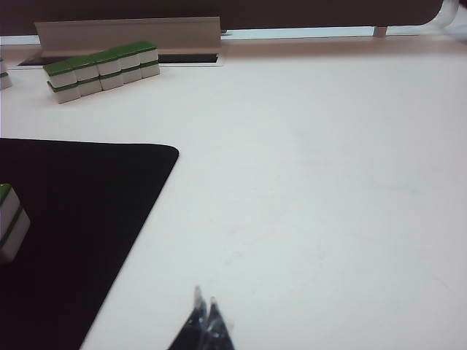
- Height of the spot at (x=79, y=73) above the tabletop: 3.3 cm.
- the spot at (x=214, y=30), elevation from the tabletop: 3.2 cm.
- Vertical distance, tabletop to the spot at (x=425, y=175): 0.0 cm.
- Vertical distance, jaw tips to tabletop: 11.4 cm.
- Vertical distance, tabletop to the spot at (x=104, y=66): 3.4 cm.
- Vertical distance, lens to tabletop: 20.1 cm.
